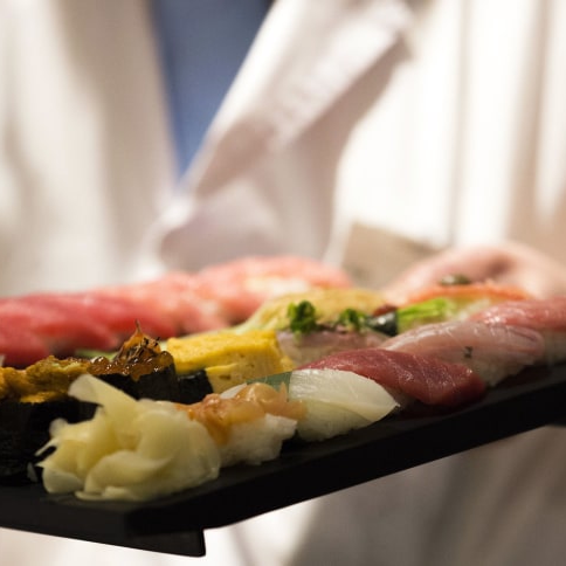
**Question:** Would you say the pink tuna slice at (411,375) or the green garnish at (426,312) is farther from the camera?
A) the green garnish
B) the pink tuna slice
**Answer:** A)

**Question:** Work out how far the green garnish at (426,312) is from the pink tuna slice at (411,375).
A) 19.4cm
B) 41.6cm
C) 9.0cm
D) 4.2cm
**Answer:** C)

